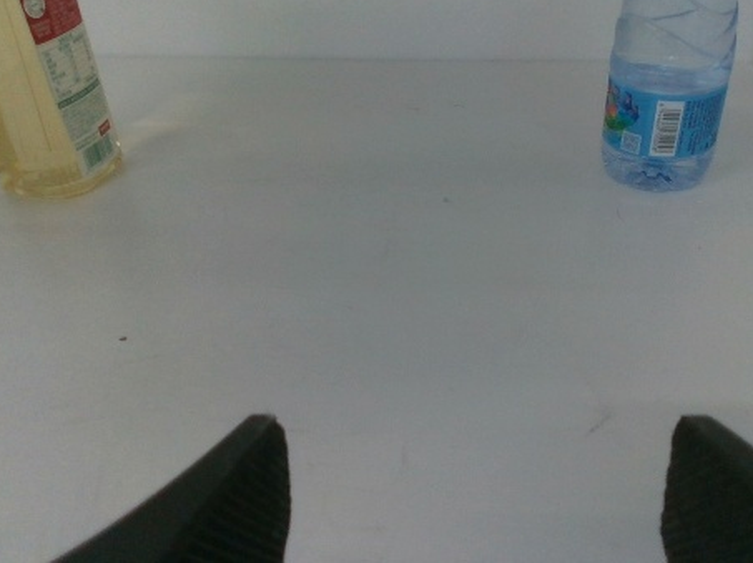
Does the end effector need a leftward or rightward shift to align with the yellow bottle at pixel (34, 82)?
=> Left.
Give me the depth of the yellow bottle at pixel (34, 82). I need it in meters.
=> 0.404 m.
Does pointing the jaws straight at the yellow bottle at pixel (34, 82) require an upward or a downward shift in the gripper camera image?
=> Up.
